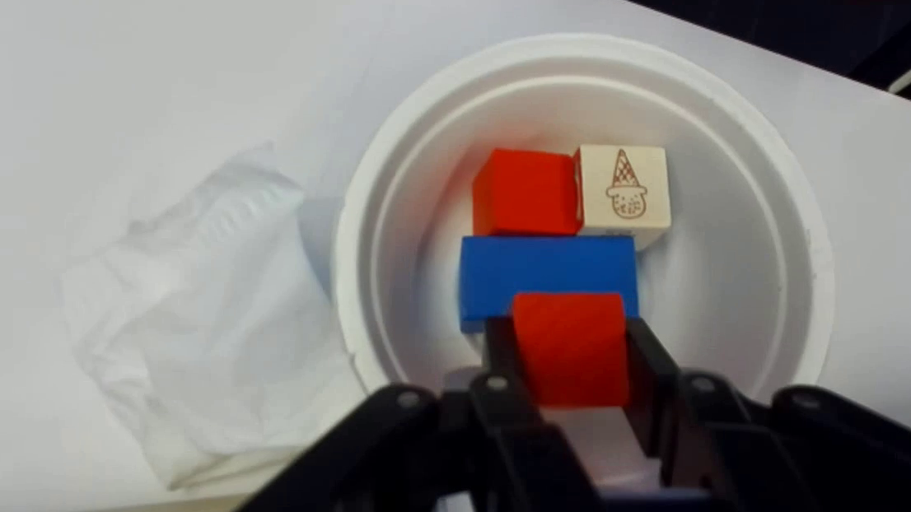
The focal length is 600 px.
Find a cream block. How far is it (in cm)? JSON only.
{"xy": [623, 185], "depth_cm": 21.5}
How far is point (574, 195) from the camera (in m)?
0.216
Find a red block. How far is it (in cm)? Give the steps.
Position in the image: (572, 353)
Opposite edges: (568, 293), (572, 407)
Span in the image = √((572 − 568)² + (407 − 293)²) = 114 px
True span ≈ 3.0 cm
Distance from the camera = focal length × true span ÷ span in the image = 600 × 3.0 ÷ 114 = 15.8 cm
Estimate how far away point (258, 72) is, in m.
0.261
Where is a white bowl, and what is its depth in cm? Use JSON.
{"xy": [815, 271], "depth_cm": 19.3}
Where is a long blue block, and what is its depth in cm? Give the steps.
Position in the image: (548, 264)
Opposite edges: (458, 286), (636, 279)
Span in the image = √((636 − 458)² + (286 − 279)²) = 178 px
True span ≈ 6.2 cm
Distance from the camera = focal length × true span ÷ span in the image = 600 × 6.2 ÷ 178 = 20.9 cm
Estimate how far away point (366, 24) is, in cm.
26.6
